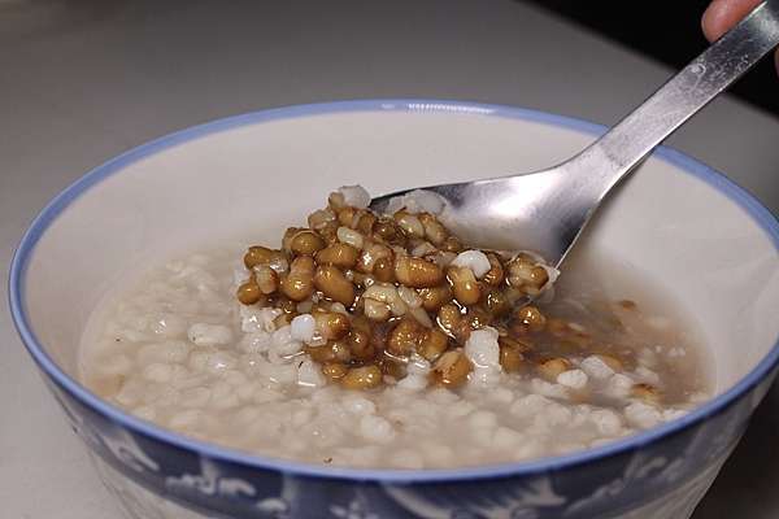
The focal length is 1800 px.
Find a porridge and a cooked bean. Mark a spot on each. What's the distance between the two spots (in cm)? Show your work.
Porridge: at (387, 349), depth ≈ 28.8 cm
Cooked bean: at (417, 273), depth ≈ 28.8 cm
Offset across the image ≈ 1.3 cm
Depth offset = 28.8 - 28.8 = 0.0 cm
Distance = sqrt(offset across the image^2 + depth offset^2) = sqrt(1.3^2 + 0.0^2) = 1.3 cm
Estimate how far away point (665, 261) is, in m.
0.316
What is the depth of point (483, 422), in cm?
27.0
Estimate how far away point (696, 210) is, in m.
0.310
